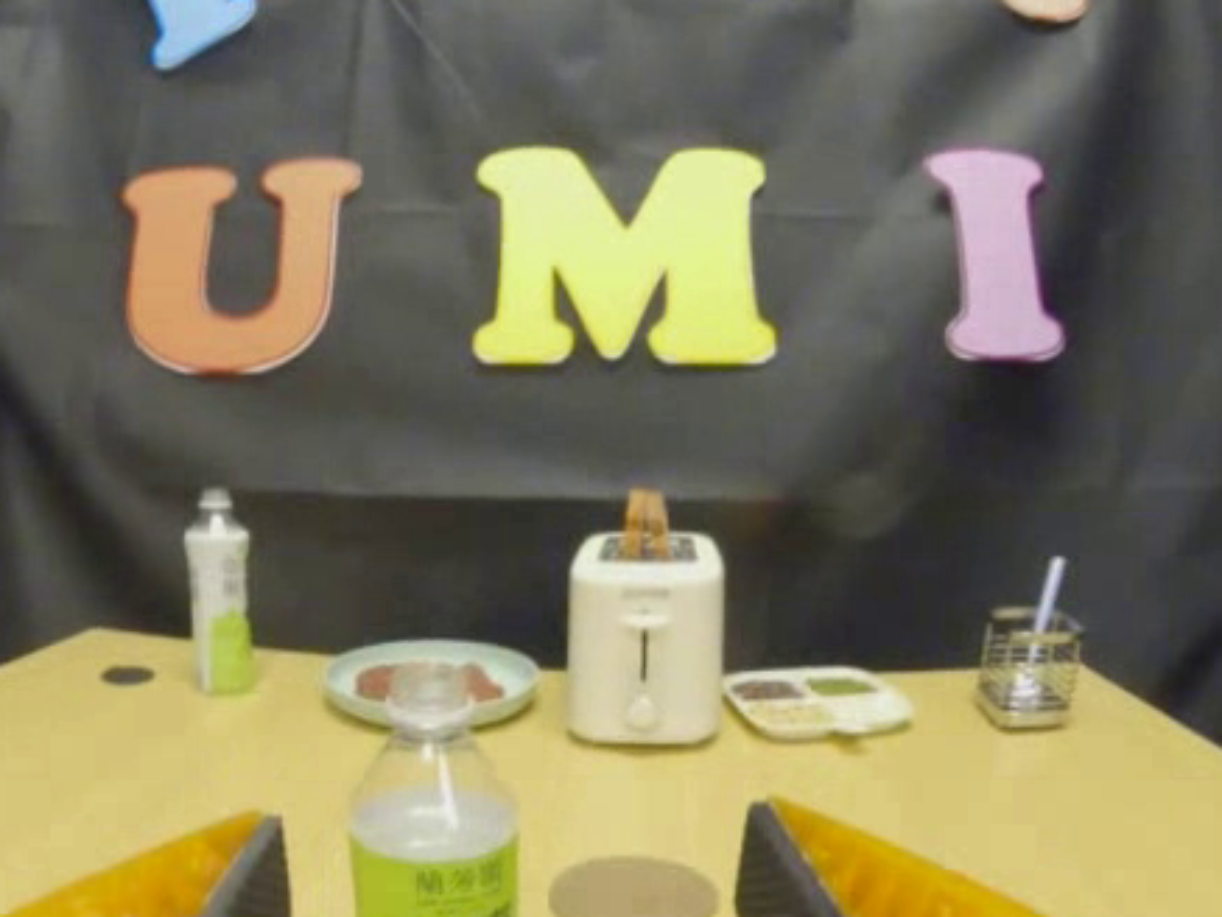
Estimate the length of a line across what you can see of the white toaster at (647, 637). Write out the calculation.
True span ≈ 11.6 cm
Edges: (571, 637), (722, 637)
Span in pixels = 722 − 571 = 151 px
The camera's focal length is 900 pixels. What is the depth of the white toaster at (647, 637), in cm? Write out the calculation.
Distance = focal length × true span ÷ span in pixels = 900 × 11.6 ÷ 151 = 69.1 cm
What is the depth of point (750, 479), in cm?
96.3
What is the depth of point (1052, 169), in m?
0.935
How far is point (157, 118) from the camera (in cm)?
103.9
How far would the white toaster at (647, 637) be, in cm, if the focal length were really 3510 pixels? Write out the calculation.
Distance = focal length × true span ÷ span in pixels = 3510 × 11.6 ÷ 151 = 269.6 cm
